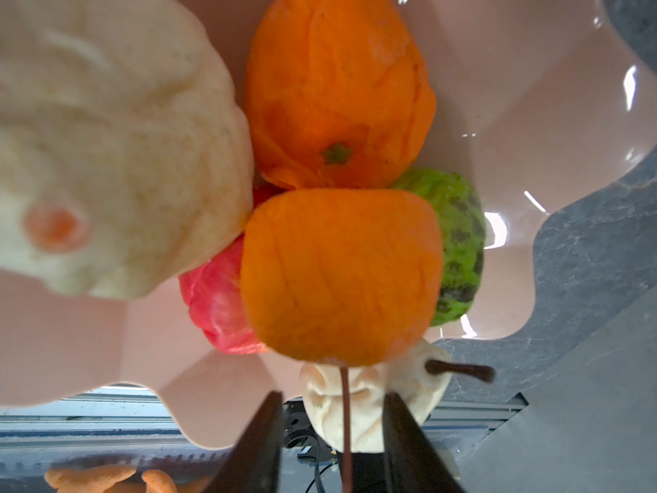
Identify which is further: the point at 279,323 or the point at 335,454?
the point at 335,454

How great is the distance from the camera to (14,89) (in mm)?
39

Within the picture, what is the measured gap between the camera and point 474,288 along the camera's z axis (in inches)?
3.92

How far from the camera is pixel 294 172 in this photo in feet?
0.30

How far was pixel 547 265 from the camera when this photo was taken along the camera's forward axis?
0.25 meters

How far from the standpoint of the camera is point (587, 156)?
0.11 m

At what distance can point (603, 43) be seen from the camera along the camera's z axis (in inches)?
3.55

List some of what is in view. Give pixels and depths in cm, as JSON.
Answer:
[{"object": "red apple", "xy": [217, 299], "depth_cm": 9.2}, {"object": "peach dish", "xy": [575, 107], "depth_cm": 10.4}]

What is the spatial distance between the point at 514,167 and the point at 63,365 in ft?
0.69

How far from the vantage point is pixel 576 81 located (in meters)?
0.10

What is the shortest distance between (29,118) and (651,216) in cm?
38.7

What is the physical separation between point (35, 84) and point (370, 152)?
0.241 ft

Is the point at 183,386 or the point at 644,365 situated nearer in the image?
the point at 183,386

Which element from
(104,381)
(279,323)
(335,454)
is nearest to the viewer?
(279,323)

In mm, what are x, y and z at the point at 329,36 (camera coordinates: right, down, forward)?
(0, -51, 72)

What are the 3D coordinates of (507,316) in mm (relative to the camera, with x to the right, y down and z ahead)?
(100, 37, 152)

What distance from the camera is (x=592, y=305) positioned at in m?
0.31

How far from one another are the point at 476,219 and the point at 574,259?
0.23m
